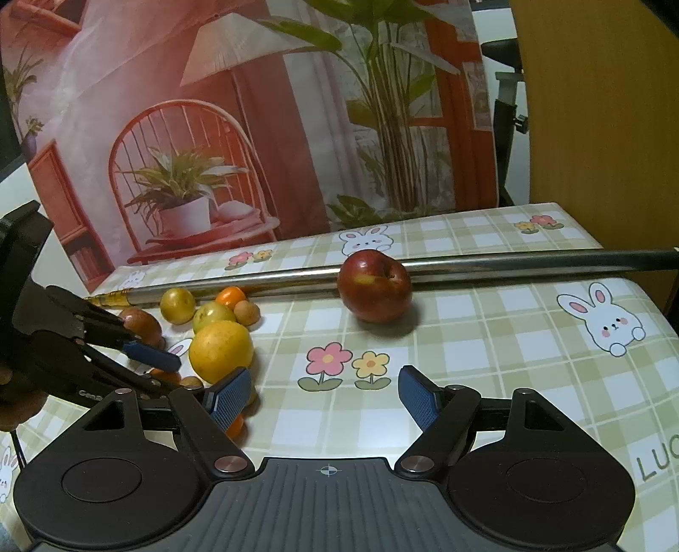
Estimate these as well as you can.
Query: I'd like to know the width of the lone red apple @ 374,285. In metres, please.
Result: 0.068 metres
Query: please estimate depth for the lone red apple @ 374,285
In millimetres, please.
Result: 260 millimetres
